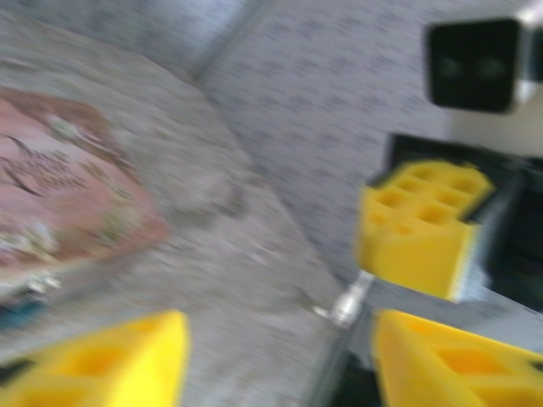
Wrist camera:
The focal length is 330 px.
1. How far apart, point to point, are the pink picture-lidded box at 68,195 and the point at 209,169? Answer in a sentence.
Between the pink picture-lidded box at 68,195 and the point at 209,169, the distance is 380 mm.
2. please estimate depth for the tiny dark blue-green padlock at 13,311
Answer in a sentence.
In this image, the depth of the tiny dark blue-green padlock at 13,311 is roughly 238 mm.
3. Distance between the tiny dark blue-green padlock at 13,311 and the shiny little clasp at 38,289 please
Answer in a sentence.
The tiny dark blue-green padlock at 13,311 and the shiny little clasp at 38,289 are 29 mm apart.
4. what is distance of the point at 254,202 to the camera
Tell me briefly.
The point at 254,202 is at a depth of 699 mm.
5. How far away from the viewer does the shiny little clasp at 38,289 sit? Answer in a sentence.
The range from the camera to the shiny little clasp at 38,289 is 232 mm.
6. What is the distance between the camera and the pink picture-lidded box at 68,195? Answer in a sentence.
The image puts the pink picture-lidded box at 68,195 at a depth of 275 mm.
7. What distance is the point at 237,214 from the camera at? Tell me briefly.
The scene depth at the point at 237,214 is 621 mm.
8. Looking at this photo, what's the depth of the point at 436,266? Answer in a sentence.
The distance from the camera to the point at 436,266 is 125 mm.
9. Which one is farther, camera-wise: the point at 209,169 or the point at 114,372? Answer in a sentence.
Out of the point at 209,169 and the point at 114,372, the one further from the camera is the point at 209,169.
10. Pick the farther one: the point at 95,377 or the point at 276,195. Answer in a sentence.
For the point at 95,377 versus the point at 276,195, the deeper object is the point at 276,195.
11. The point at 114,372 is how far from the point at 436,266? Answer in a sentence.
A straight line from the point at 436,266 to the point at 114,372 would be 111 mm long.
